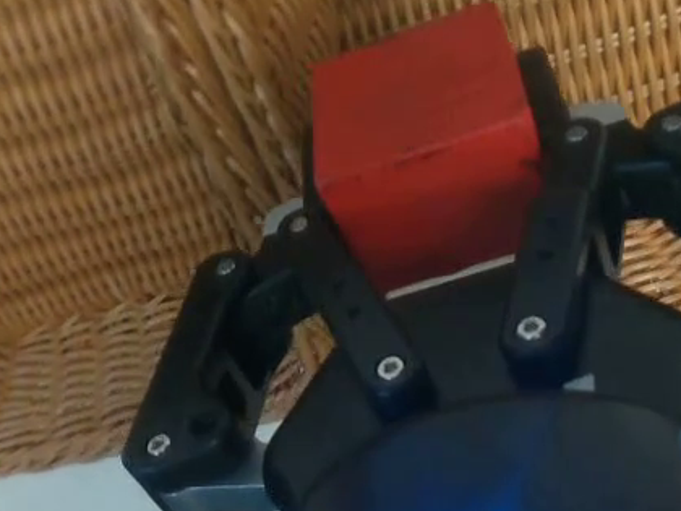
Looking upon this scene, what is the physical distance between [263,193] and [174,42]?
6.0cm

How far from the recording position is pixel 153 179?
38.5cm

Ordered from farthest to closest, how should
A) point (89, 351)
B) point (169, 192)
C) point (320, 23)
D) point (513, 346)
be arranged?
1. point (89, 351)
2. point (169, 192)
3. point (320, 23)
4. point (513, 346)

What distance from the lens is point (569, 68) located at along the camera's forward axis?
0.35 meters

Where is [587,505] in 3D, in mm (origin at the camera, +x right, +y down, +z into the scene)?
(27, 27, 109)

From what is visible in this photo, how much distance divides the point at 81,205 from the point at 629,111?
0.21 metres

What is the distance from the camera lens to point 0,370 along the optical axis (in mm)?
440

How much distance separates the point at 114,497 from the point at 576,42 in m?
0.37

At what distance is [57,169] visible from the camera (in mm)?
380

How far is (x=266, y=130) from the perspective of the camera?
11.90 inches

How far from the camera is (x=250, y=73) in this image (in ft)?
0.94

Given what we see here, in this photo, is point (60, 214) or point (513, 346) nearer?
point (513, 346)

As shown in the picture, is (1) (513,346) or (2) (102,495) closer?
(1) (513,346)

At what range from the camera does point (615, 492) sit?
0.363ft

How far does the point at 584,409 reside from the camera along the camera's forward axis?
12.0 cm

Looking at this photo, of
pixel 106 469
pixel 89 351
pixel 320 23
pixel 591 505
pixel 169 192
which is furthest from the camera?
pixel 106 469

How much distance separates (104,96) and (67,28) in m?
0.03

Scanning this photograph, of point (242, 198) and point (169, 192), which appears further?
point (169, 192)

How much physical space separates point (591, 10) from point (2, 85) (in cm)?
20.6

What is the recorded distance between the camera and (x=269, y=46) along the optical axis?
0.951ft

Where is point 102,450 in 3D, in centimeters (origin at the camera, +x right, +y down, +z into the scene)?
(-10.0, 8.2, 41.5)

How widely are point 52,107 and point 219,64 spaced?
0.340 feet

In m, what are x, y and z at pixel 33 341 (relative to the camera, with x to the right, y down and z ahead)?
(-0.139, 0.039, 0.445)
